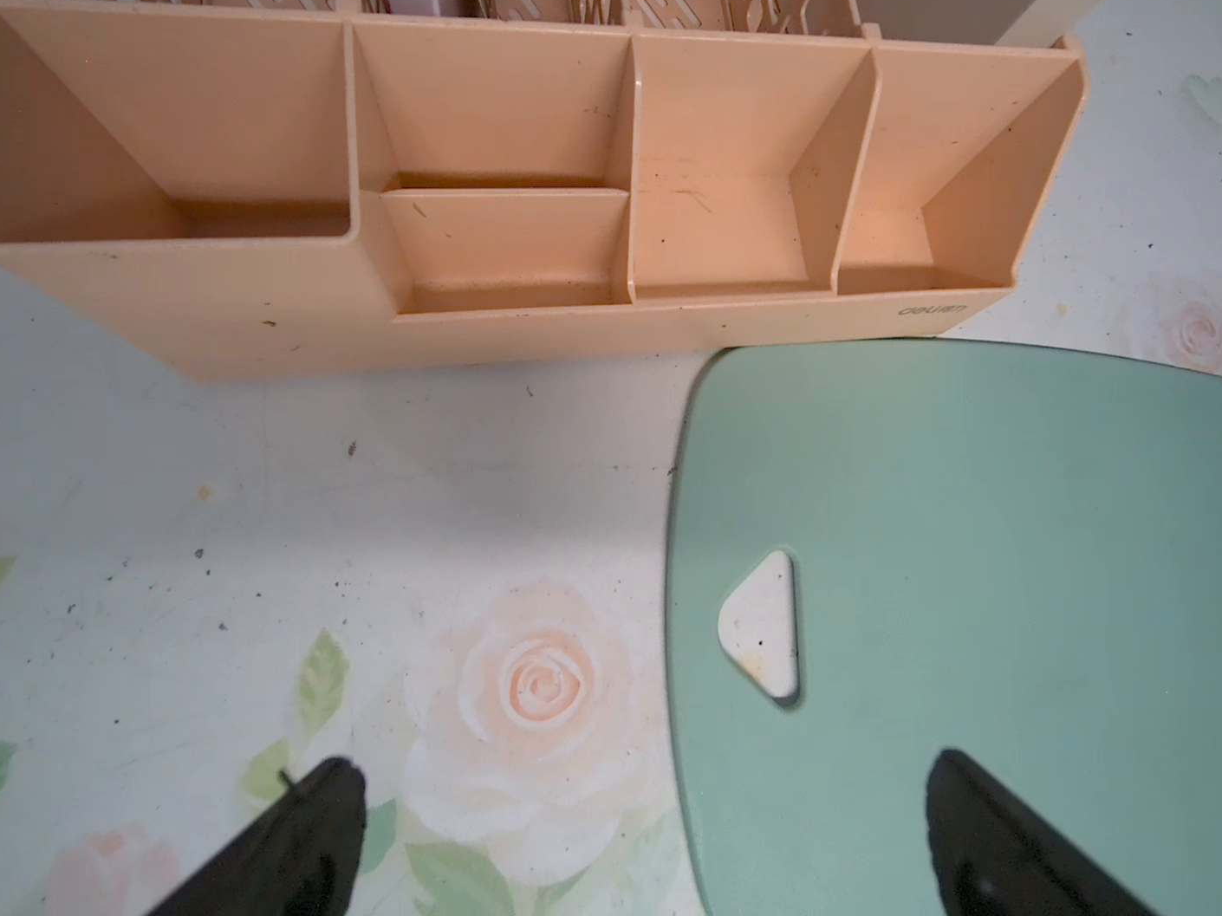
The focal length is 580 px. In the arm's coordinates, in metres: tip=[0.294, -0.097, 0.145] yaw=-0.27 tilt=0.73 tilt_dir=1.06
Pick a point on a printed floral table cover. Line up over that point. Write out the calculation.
Printed floral table cover: pixel (100, 462)
Where the gripper would land: (577, 643)
Offset right in the image ≈ -0.171 m
Offset up in the image ≈ 0.062 m
Image right, in the arm's axes = (cos(yaw), sin(yaw)) = (cos(-0.27), sin(-0.27)) = (0.964, -0.267)
Image up, in the arm's axes = (-sin(yaw), cos(yaw)) = (0.267, 0.964)
Move = offset right * image right + offset up * image up = -0.171 * (0.964, -0.267) + 0.062 * (0.267, 0.964) = (-0.148, 0.105) m
Goal = tip + move = (0.294, -0.097) + (-0.148, 0.105) = (0.146, 0.008) m
Distance to move = sqrt((-0.148)^2 + 0.105^2) = 0.181 m
Already lined up (within 0.02 m)? 0.181 >= 0.02, so no
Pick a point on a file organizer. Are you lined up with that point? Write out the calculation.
File organizer: pixel (532, 326)
Where the gripper would land: (577, 643)
Offset right in the image ≈ -0.022 m
Offset up in the image ≈ 0.104 m
Image right, in the arm's axes = (cos(yaw), sin(yaw)) = (cos(-0.27), sin(-0.27)) = (0.964, -0.267)
Image up, in the arm's axes = (-sin(yaw), cos(yaw)) = (0.267, 0.964)
Move = offset right * image right + offset up * image up = -0.022 * (0.964, -0.267) + 0.104 * (0.267, 0.964) = (0.007, 0.106) m
Goal = tip + move = (0.294, -0.097) + (0.007, 0.106) = (0.301, 0.009) m
Distance to move = sqrt(0.007^2 + 0.106^2) = 0.106 m
Lined up (within 0.02 m)? 0.106 >= 0.02, so no
